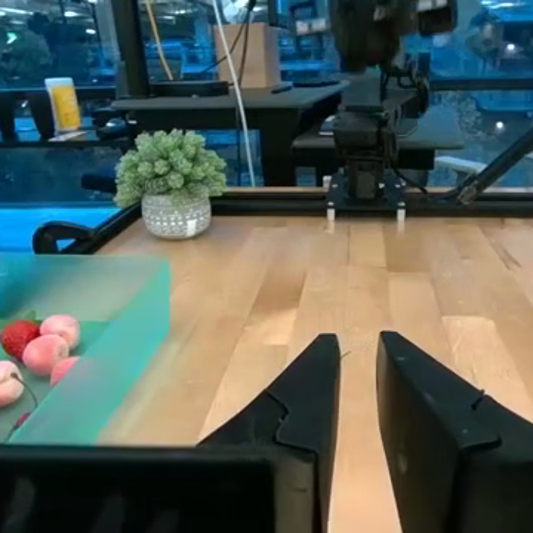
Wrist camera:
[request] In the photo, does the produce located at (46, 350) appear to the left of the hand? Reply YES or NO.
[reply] YES
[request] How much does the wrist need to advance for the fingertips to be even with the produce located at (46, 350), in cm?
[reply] Around 24.2 cm
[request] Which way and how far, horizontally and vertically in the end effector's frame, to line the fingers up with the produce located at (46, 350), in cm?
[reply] 22.7 cm left and 13.5 cm down
